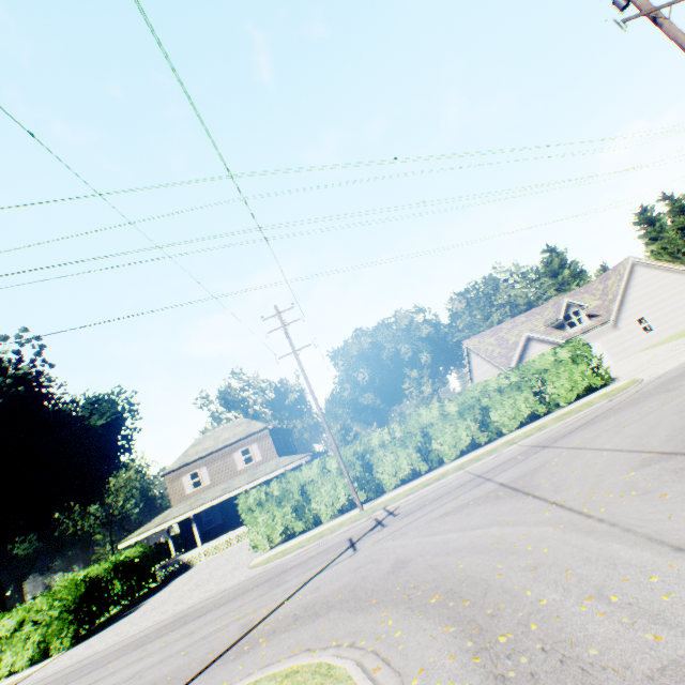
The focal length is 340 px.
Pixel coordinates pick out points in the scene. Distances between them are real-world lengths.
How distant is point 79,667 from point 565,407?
2459 cm

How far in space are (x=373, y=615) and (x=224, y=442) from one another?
2828 centimetres

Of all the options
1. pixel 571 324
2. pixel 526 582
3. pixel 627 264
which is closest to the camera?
pixel 526 582

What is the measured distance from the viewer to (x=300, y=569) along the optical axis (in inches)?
477

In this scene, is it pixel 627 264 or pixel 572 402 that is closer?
pixel 572 402

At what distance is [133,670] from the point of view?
9906 mm

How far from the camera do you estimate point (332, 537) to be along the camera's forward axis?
14727 millimetres

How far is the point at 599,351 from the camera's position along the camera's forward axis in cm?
2992

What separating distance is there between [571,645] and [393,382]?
2825 inches

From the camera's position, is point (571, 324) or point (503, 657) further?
point (571, 324)

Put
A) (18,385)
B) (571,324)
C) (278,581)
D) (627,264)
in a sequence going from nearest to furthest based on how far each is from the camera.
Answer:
1. (278,581)
2. (627,264)
3. (571,324)
4. (18,385)

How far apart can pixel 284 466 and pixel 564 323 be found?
90.6 feet

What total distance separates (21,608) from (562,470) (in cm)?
2529

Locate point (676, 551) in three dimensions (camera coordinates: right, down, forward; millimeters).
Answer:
(4490, 2809, 4598)

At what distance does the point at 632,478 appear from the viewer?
7215mm

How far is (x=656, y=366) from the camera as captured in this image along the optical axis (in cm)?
1834

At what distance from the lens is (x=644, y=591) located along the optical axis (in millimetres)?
4211

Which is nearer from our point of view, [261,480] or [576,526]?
[576,526]

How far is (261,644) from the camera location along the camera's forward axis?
7.71m

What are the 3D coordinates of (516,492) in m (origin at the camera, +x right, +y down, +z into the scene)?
(4.89, 4.23, 9.62)

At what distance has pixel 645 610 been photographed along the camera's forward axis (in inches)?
155

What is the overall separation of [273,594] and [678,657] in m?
10.5

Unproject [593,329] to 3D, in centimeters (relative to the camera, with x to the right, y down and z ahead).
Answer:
(2195, -117, 2995)
